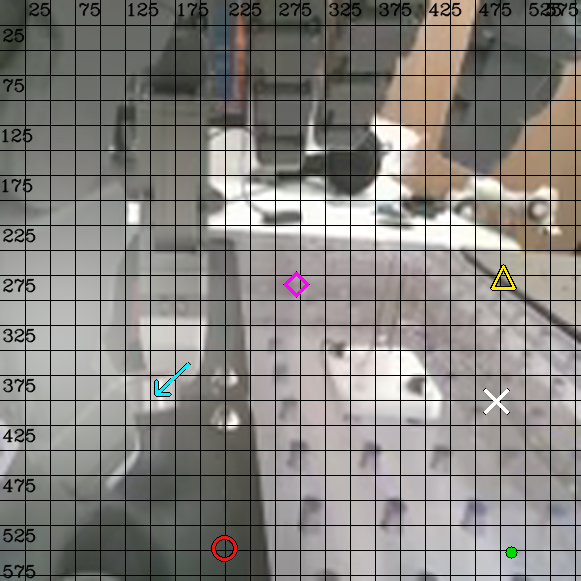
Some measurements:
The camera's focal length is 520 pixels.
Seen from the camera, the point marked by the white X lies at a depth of 0.21 metres.
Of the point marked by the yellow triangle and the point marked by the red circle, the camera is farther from the point marked by the yellow triangle.
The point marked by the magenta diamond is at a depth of 0.31 metres.
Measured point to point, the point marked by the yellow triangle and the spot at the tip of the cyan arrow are 0.30 metres apart.
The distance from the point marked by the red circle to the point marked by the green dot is 0.08 metres.
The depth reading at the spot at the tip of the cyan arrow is 0.14 metres.
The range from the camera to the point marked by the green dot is 0.14 metres.
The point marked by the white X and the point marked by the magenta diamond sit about 0.13 metres from each other.
